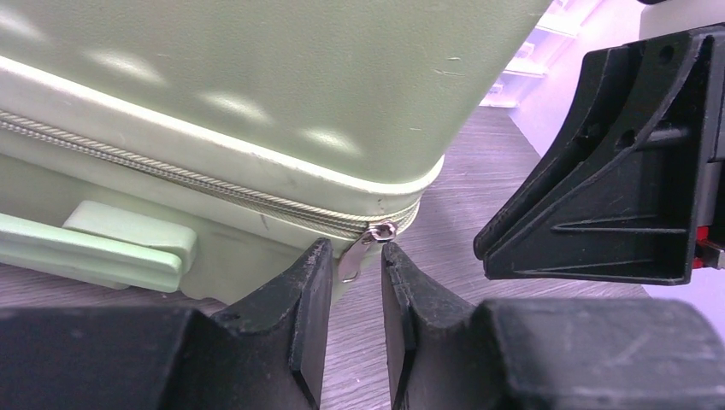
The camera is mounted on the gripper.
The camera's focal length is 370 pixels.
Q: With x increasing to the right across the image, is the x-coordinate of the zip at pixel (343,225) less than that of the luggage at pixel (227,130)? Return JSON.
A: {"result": "no"}
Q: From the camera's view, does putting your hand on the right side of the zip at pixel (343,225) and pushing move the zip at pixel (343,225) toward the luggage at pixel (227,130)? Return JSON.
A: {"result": "yes"}
